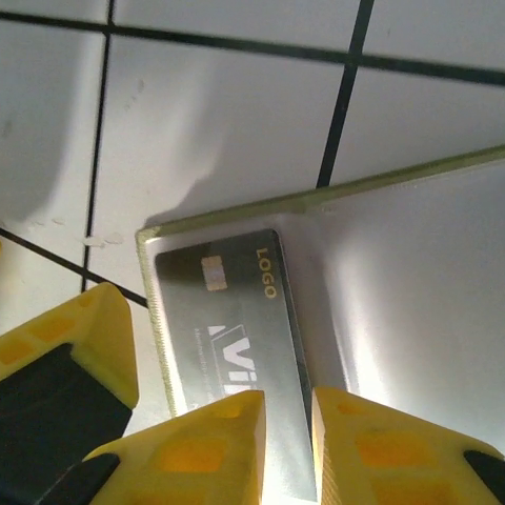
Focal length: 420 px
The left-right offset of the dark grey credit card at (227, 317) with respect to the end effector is 1.9 cm left.
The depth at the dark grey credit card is 13.7 cm.
